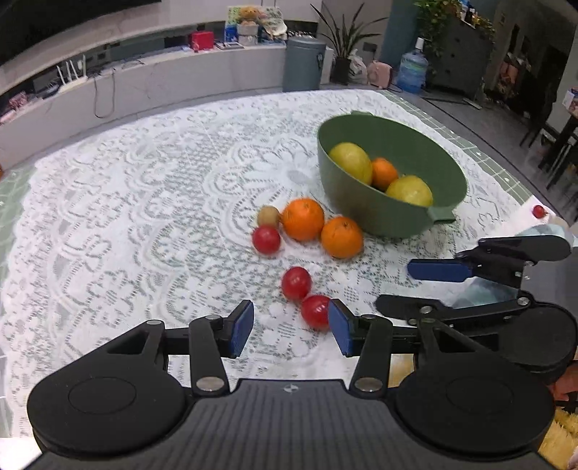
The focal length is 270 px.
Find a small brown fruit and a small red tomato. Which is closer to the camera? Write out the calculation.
Small brown fruit: at (267, 216), depth ≈ 28.2 cm
Small red tomato: at (296, 283), depth ≈ 23.4 cm
Comparison: 23.4 < 28.2
Closer to the camera: small red tomato
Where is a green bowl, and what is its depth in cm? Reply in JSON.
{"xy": [382, 216], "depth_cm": 25.9}
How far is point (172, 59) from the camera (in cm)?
119.2
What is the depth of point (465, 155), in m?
0.50
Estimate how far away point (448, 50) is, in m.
1.89
